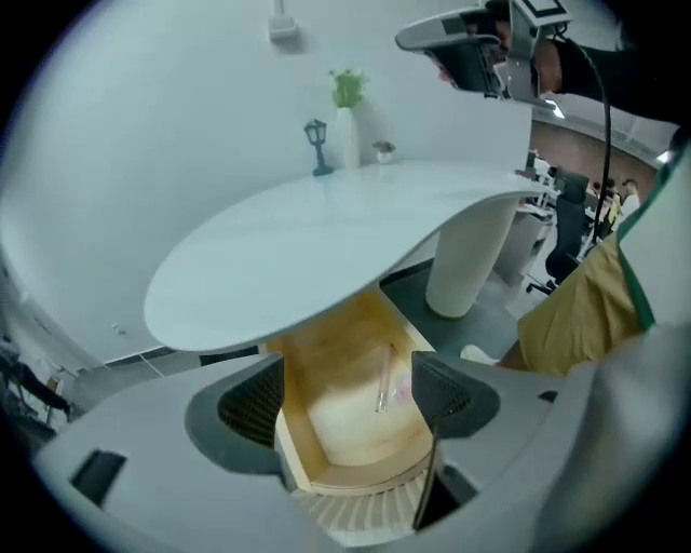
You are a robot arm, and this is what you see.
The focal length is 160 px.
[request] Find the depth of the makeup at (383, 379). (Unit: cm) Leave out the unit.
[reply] 25.4
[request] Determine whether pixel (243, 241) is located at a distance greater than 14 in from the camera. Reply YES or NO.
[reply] NO.
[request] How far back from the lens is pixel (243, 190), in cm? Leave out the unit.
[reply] 51.3
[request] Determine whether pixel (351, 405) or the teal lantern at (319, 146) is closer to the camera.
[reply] pixel (351, 405)
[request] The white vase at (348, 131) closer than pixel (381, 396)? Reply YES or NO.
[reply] NO.
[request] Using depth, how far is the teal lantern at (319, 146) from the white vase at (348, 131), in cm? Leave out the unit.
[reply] 11.1
